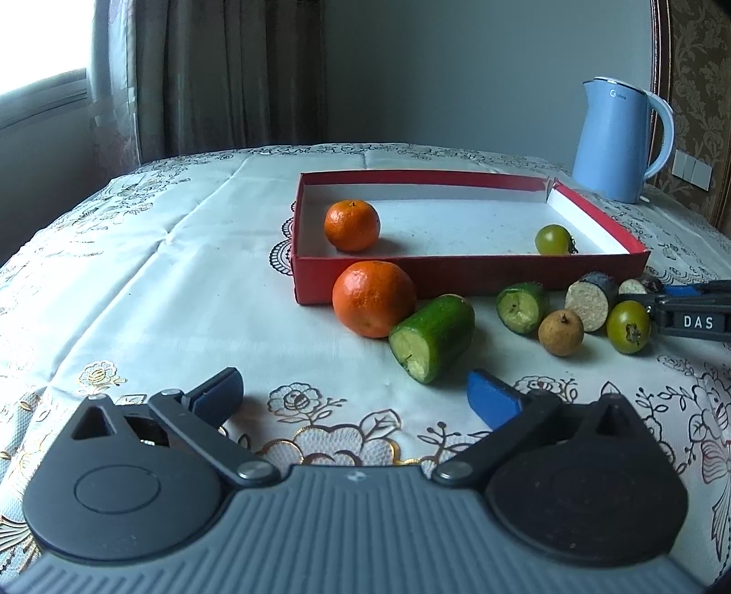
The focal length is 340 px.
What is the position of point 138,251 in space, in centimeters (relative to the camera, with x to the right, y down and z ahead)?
(-20.7, -3.6, 27.4)

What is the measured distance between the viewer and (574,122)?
0.945m

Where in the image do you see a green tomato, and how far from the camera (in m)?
[553,239], 0.254 m

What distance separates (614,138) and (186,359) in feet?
2.295

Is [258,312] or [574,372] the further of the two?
[258,312]

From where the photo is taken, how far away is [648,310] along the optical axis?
6.54 inches

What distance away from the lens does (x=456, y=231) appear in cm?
30.7

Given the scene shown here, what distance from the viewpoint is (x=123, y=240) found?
0.973 feet

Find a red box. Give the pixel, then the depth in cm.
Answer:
[457,278], 21.0 cm

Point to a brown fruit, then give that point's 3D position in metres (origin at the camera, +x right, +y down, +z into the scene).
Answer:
[560,332], at (0.114, 0.024, 0.166)

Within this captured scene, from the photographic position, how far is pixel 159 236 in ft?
0.979

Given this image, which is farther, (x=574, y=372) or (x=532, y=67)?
(x=532, y=67)

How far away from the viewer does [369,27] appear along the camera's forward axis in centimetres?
102.2

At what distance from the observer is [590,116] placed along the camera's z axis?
472mm

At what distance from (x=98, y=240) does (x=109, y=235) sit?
0.015 meters

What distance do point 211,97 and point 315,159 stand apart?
1.596 feet

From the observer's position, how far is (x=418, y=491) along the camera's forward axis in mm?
55

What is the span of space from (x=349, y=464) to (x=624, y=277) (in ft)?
0.904

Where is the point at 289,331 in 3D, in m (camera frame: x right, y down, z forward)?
(-0.039, 0.024, 0.194)

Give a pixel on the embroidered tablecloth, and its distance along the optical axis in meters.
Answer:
[182, 273], 0.244 meters

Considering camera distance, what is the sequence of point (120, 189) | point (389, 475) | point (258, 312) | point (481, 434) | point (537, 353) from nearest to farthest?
point (389, 475)
point (481, 434)
point (537, 353)
point (258, 312)
point (120, 189)
